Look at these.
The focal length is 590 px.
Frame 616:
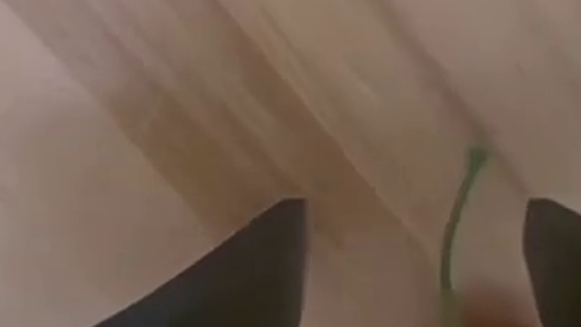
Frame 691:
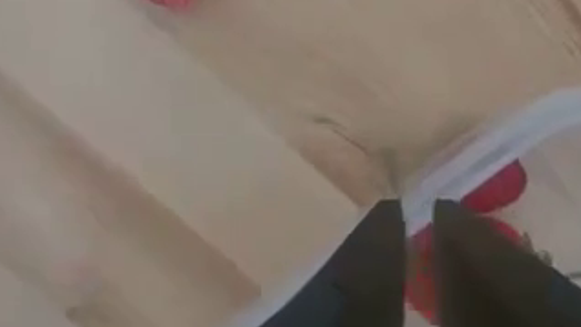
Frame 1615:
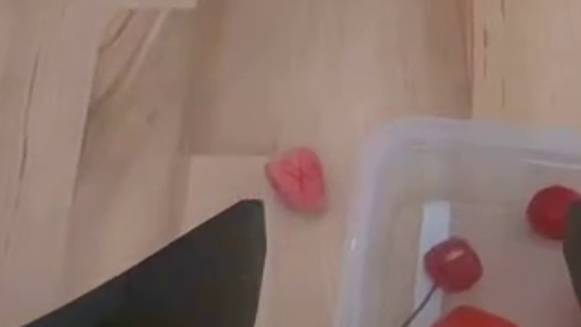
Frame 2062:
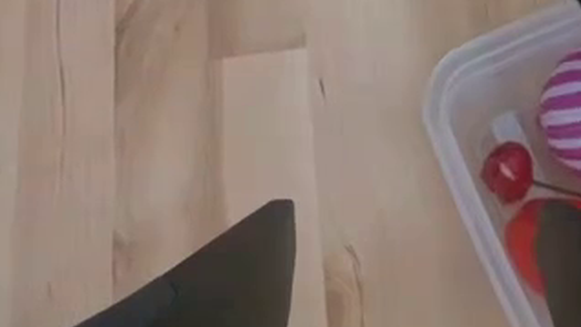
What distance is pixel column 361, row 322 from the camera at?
245mm.
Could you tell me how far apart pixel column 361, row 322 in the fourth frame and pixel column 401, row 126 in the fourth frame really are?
84mm.
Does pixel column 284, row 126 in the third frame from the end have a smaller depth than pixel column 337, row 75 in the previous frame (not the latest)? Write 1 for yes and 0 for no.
1
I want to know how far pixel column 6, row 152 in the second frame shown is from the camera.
188mm.
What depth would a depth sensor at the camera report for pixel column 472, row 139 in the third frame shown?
274mm.
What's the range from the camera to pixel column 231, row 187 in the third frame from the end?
190mm.
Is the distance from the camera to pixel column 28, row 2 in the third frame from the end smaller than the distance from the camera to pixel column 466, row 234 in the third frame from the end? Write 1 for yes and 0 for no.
0
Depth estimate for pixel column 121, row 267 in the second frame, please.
199mm.
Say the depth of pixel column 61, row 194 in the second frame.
191mm.
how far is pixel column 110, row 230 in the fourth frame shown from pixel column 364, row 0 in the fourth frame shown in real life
154mm.
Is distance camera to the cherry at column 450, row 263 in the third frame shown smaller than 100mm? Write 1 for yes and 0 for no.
0
